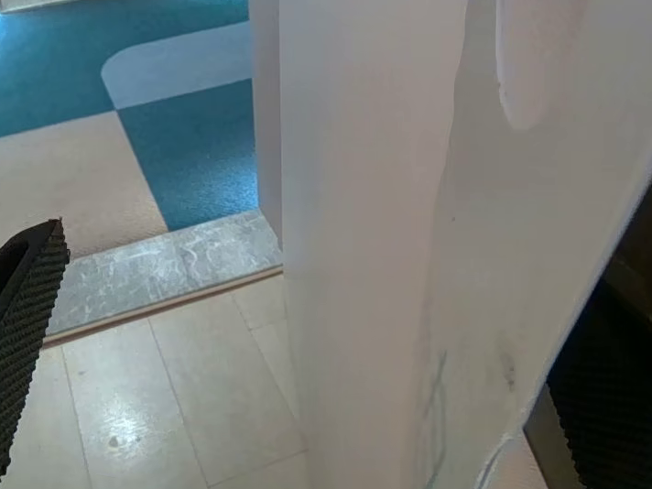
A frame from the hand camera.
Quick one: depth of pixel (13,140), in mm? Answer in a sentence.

The estimated depth of pixel (13,140) from the camera is 1847 millimetres.

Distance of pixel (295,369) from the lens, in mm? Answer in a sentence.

The camera is separated from pixel (295,369) by 1181 millimetres.

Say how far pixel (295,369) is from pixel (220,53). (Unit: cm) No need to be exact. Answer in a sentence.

The direct distance between pixel (295,369) and pixel (220,53) works out to 151 centimetres.

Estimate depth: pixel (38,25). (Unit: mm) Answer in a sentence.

The depth of pixel (38,25) is 2544 millimetres.

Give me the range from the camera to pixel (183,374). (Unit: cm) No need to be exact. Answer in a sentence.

The estimated depth of pixel (183,374) from the camera is 118 centimetres.

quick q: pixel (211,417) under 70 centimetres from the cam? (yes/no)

No

